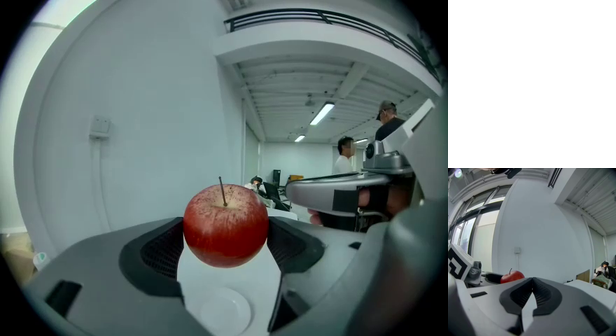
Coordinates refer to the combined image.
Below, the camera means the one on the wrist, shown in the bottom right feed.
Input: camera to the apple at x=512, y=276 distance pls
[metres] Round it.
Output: 0.13 meters.
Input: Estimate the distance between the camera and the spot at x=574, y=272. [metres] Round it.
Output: 0.79 meters.
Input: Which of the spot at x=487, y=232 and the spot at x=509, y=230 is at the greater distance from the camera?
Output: The spot at x=487, y=232.
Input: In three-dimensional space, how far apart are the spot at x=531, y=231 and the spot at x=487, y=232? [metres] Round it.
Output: 1.02 meters.
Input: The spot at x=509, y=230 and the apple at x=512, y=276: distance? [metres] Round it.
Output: 0.73 meters.
